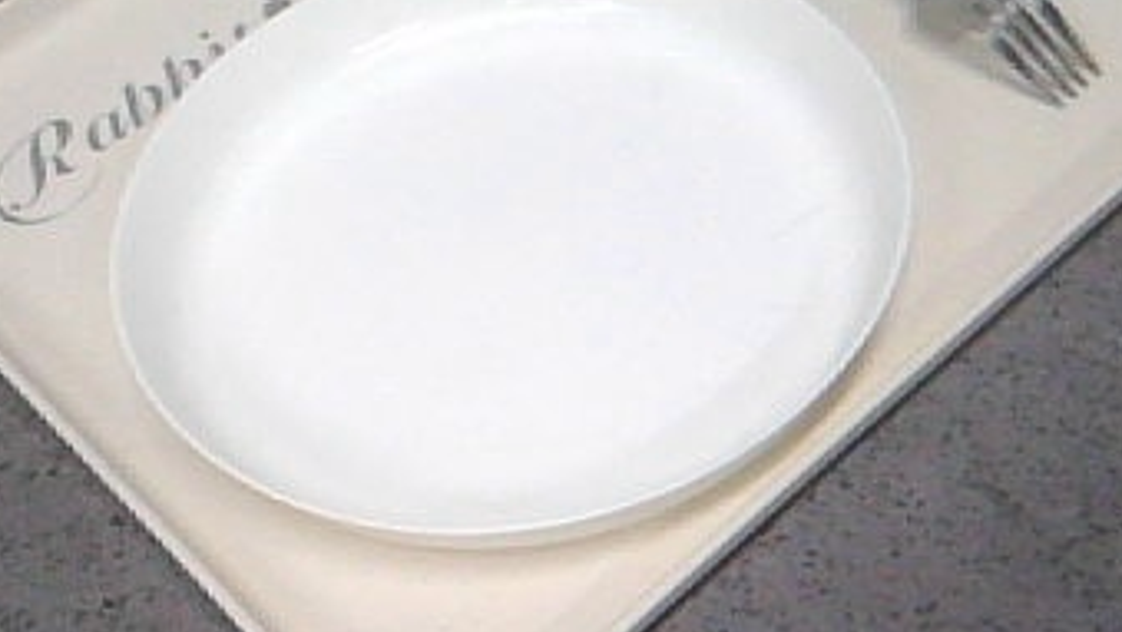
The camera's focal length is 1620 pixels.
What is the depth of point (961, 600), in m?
0.32
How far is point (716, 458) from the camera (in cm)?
33.5
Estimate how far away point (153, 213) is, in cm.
38.6
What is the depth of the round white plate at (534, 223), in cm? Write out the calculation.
True size ~ 18.1 cm
Edges: (117, 238), (905, 238)
Size in pixels = 905 - 117 = 788 px
Depth = focal length * true size / size in pixels = 1620 * 18.1 / 788 = 37.2 cm
